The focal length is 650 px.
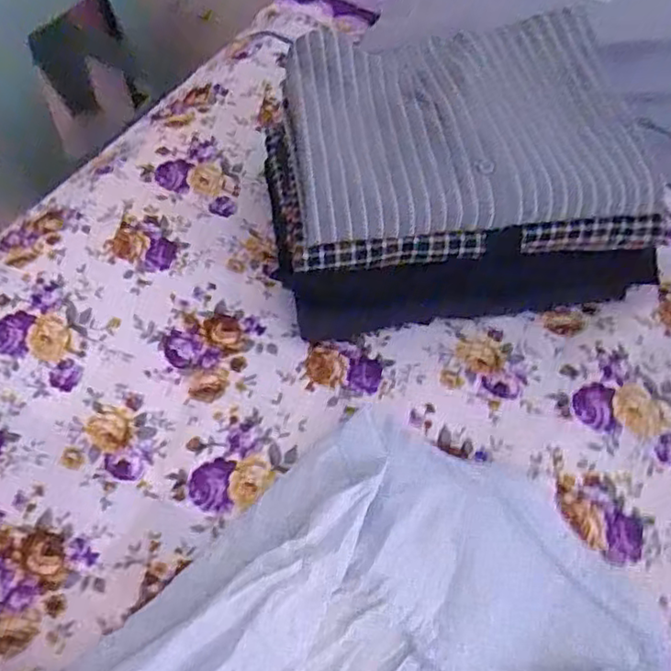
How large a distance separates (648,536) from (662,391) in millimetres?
111

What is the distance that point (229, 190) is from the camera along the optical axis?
0.59 metres

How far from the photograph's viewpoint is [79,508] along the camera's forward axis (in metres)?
0.44

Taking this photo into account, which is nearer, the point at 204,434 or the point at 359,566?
the point at 359,566

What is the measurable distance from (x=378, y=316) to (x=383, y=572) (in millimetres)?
189

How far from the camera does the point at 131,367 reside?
1.643ft

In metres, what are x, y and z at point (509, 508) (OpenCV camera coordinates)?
(0.110, 0.109, 0.414)

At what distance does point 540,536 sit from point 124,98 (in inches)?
50.49

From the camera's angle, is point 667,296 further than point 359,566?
Yes

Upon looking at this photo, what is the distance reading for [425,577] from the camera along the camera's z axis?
1.313ft

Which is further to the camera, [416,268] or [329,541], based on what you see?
[416,268]

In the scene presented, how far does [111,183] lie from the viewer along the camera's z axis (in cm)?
59.3

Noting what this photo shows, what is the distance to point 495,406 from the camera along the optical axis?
1.555 ft

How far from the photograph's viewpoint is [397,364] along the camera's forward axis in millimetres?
487

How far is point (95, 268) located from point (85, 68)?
0.99m

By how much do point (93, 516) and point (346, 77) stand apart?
36.0 centimetres

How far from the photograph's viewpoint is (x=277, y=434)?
46.2cm

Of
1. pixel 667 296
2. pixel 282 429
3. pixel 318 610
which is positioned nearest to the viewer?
pixel 318 610

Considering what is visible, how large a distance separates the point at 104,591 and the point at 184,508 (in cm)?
7.1

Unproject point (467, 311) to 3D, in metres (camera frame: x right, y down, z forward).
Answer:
(0.102, -0.018, 0.507)

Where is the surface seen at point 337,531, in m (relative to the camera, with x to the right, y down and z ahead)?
(0.001, 0.119, 0.397)

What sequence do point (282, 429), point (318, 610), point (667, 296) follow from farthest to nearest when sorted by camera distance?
1. point (667, 296)
2. point (282, 429)
3. point (318, 610)

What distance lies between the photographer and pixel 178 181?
1.944 feet
